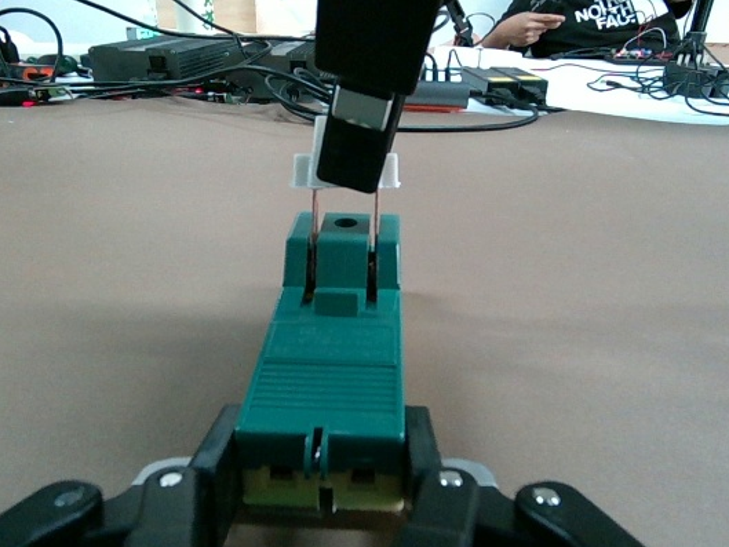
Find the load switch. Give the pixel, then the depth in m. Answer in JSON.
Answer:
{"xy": [327, 376], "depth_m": 0.151}

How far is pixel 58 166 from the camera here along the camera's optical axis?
1.350ft

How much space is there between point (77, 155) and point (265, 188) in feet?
0.60

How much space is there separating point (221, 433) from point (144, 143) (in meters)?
0.40

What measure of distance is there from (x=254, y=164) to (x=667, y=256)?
0.30 meters

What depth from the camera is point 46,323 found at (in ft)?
0.74

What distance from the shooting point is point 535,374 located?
201 mm

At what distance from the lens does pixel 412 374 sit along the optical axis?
0.657 feet

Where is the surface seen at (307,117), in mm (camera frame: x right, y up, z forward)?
(-58, 160, 544)

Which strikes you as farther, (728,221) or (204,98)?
(204,98)

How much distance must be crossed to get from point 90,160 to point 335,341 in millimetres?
354

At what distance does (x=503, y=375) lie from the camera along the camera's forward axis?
0.656ft

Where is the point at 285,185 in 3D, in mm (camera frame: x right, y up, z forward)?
(-56, 63, 382)

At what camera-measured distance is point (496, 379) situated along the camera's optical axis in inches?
7.77

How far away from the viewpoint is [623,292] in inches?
10.05

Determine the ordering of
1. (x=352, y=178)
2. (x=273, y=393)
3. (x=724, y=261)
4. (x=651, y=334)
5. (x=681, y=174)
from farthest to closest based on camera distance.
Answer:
(x=681, y=174)
(x=724, y=261)
(x=651, y=334)
(x=352, y=178)
(x=273, y=393)

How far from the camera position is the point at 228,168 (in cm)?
41.1

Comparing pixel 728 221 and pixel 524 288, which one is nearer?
pixel 524 288
